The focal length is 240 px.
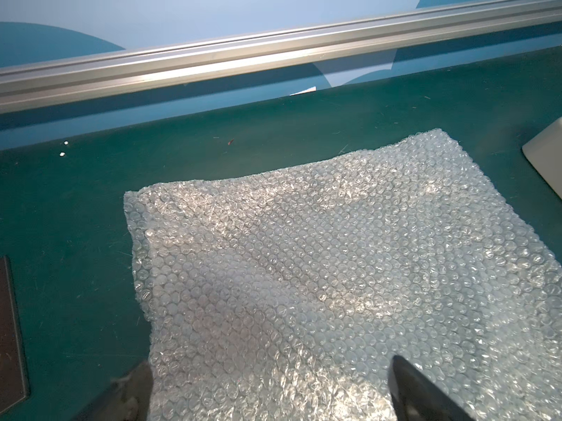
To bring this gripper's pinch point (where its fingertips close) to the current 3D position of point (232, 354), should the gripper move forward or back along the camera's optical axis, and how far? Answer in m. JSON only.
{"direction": "forward", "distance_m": 0.099}

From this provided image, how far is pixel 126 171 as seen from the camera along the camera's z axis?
11.49 inches

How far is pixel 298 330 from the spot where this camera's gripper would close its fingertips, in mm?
119

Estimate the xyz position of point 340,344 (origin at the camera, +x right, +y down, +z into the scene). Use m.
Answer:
(0.050, 0.107, 0.201)

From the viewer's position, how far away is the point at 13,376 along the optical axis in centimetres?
18.2

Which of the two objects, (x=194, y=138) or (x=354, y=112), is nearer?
(x=194, y=138)

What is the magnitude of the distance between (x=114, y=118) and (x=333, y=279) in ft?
1.160

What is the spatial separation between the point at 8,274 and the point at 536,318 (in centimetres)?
50.5

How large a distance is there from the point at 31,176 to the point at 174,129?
182mm

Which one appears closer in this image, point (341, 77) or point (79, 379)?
point (79, 379)

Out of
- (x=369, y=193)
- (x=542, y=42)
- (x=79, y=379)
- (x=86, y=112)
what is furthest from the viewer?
(x=542, y=42)

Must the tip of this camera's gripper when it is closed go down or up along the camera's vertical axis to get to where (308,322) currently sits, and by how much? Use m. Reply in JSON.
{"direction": "down", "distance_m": 0.041}

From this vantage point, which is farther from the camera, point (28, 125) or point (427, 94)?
point (427, 94)

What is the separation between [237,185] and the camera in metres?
0.266

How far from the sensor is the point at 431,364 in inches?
7.77

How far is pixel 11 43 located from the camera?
25.1 centimetres

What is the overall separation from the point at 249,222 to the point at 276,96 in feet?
0.732

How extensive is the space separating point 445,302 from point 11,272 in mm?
424

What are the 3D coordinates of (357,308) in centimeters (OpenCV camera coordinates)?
(7.0, 8.5, 21.9)

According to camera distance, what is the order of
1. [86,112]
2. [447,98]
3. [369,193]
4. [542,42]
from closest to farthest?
1. [369,193]
2. [86,112]
3. [447,98]
4. [542,42]

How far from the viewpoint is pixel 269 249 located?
240 mm

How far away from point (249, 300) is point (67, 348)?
0.538ft

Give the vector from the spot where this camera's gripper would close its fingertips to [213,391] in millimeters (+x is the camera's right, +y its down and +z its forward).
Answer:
(-50, 82, 87)

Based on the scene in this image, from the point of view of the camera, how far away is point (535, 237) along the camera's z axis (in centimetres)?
24.3

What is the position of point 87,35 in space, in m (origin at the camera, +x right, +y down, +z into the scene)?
(-0.226, -0.191, 0.269)

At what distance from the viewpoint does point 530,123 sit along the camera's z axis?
35.8 cm

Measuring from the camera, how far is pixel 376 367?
195 millimetres
